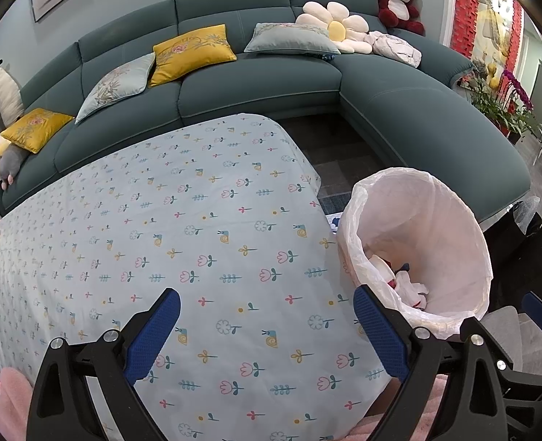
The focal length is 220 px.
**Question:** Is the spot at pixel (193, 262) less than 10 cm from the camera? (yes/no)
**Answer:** No.

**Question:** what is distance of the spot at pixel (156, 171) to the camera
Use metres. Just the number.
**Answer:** 0.372

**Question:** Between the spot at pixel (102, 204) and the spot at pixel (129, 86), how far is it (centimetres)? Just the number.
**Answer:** 76.5

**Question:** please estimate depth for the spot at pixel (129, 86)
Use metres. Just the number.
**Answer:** 0.727

